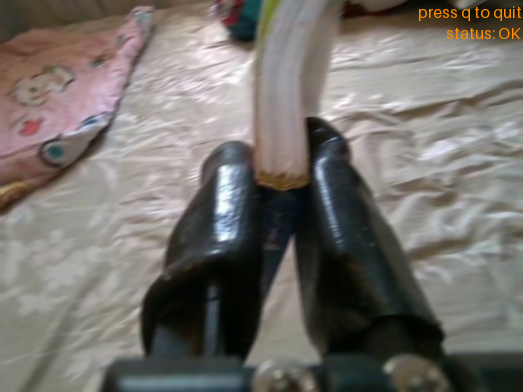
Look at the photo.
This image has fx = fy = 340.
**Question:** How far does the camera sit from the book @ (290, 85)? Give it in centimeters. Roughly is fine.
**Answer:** 7cm

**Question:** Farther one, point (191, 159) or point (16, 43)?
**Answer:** point (16, 43)

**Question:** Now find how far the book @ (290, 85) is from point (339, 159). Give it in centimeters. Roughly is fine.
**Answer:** 2cm

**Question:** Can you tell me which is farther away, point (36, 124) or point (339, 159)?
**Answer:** point (36, 124)

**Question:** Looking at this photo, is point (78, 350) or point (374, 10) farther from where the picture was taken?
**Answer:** point (374, 10)

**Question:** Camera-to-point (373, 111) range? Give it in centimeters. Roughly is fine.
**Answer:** 68cm

